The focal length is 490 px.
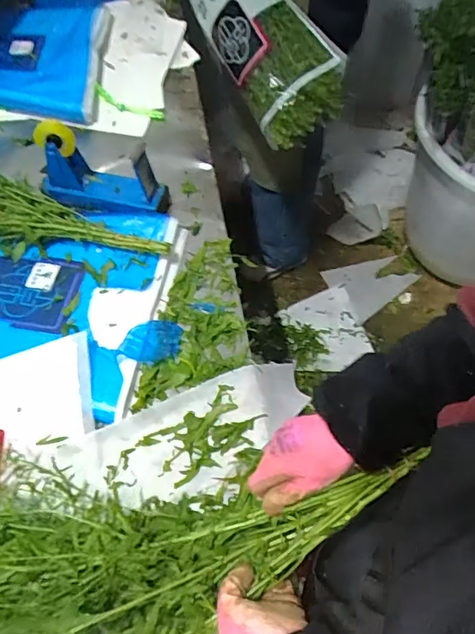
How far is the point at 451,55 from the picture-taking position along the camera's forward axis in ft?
3.674

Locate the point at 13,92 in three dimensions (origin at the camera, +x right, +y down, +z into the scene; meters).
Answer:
(-0.416, -0.417, 0.940)

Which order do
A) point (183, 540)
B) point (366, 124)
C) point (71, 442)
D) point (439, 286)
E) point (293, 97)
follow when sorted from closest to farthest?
point (183, 540), point (71, 442), point (293, 97), point (439, 286), point (366, 124)

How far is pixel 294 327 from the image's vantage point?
161.1 cm

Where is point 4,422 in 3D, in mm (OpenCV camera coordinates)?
(-295, 134, 636)

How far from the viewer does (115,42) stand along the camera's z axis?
1057mm

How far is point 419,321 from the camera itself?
164.3 cm

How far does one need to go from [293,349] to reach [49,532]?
44.65 inches

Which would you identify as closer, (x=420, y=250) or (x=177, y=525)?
(x=177, y=525)

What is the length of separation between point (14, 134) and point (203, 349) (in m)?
0.600

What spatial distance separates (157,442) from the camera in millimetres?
631

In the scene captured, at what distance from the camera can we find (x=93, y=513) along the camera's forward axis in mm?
499

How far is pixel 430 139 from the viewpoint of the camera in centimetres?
125.8

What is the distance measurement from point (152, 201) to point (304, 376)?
0.892m

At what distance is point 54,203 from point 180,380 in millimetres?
341

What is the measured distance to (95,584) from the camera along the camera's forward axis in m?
0.454

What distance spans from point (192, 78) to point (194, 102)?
78mm

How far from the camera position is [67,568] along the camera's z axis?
46.2 centimetres

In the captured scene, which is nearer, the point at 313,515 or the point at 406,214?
the point at 313,515

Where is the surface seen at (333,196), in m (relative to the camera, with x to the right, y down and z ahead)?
(0.384, -0.477, 1.932)

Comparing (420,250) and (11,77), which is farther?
(420,250)

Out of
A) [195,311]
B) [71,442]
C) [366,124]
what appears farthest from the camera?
[366,124]

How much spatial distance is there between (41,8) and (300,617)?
1220mm
